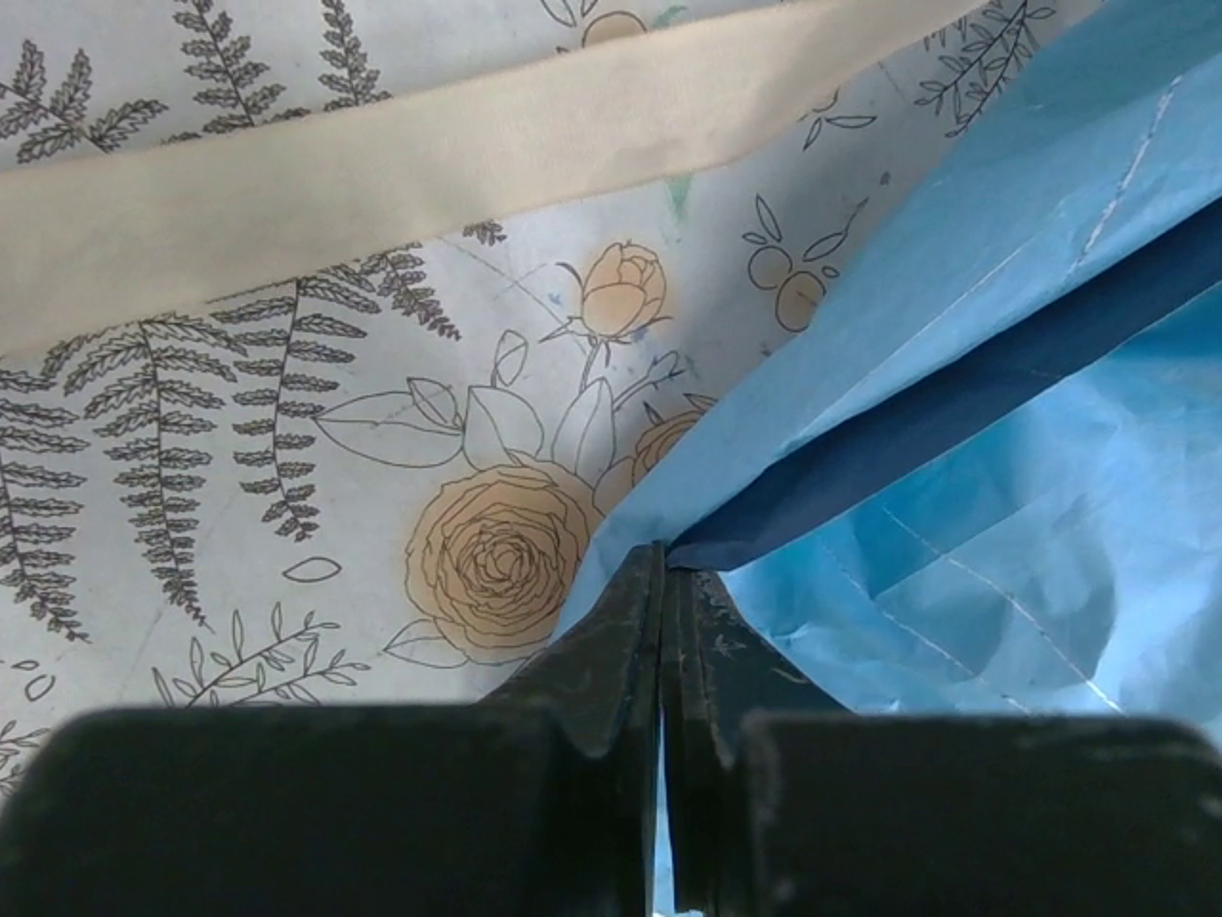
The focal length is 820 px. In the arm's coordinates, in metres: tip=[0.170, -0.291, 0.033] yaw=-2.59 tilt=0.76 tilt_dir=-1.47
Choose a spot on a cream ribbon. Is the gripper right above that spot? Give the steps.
Cream ribbon: at (25, 256)
Going straight down, the gripper lands at: (632, 537)
Error right in the picture ≈ -0.097 m
Error up in the picture ≈ 0.055 m
Picture right, in the arm's axes = (cos(yaw), sin(yaw)) = (cos(-2.59), sin(-2.59)) = (-0.852, -0.524)
Picture up, in the arm's axes = (-sin(yaw), cos(yaw)) = (0.524, -0.852)
Move = error right · picture right + error up · picture up = -0.097 · (-0.852, -0.524) + 0.055 · (0.524, -0.852) = (0.111, 0.004) m
New position = tip + move = (0.170, -0.291) + (0.111, 0.004) = (0.281, -0.287) m
Length of the move = √(0.111² + 0.004²) = 0.111 m
Lined up (within 0.02 m)? 0.111 ≥ 0.02, so no
